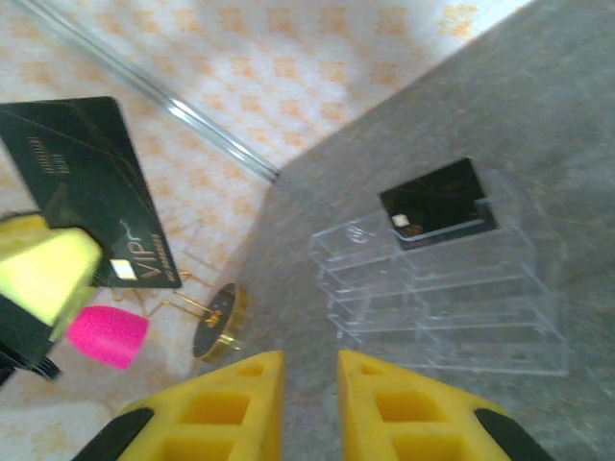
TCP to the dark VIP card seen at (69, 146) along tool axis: 6.8 centimetres
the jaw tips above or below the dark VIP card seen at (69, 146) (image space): below
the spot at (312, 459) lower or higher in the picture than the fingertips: lower
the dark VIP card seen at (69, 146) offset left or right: left 9.0 centimetres
